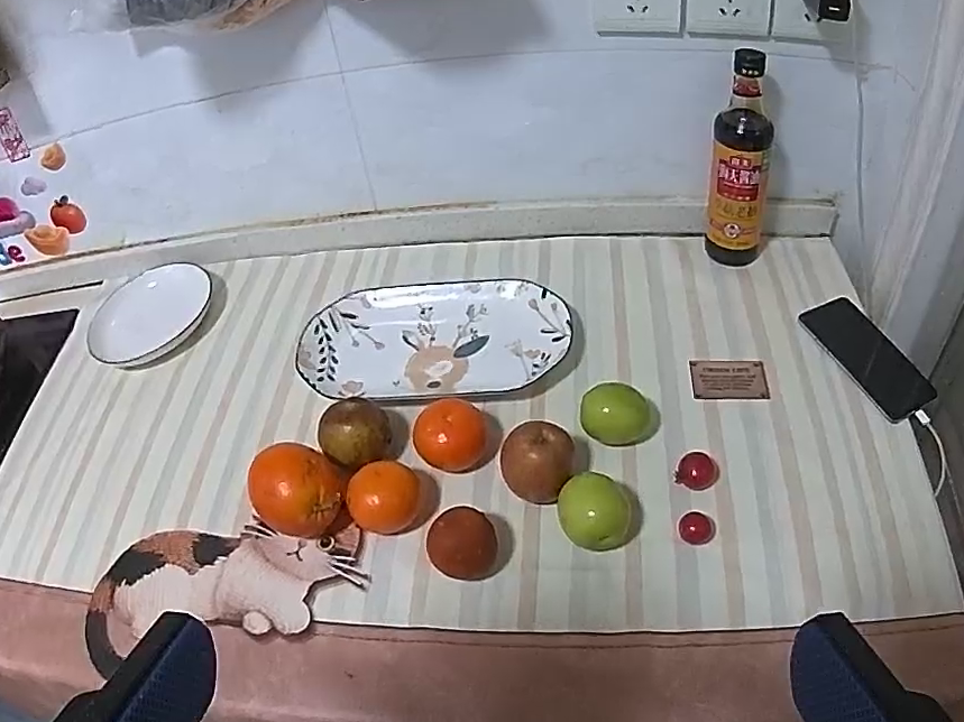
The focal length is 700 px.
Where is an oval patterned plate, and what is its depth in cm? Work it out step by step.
Position in the image: (453, 339)
Edge pixels: (297, 349), (572, 332)
Apparent size = sqrt((572 - 297)^2 + (349 - 332)^2) = 276 px
Real size ≈ 27.9 cm
Depth = focal length * real size / apparent size = 700 * 27.9 / 276 = 70.8 cm
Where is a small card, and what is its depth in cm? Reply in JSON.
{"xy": [716, 379], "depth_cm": 64.3}
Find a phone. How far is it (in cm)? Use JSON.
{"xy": [846, 333], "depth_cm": 65.3}
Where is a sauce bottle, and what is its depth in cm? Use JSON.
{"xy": [741, 131], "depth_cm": 61.9}
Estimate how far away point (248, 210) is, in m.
0.795
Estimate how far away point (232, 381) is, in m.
0.706
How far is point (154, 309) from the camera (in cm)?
79.2
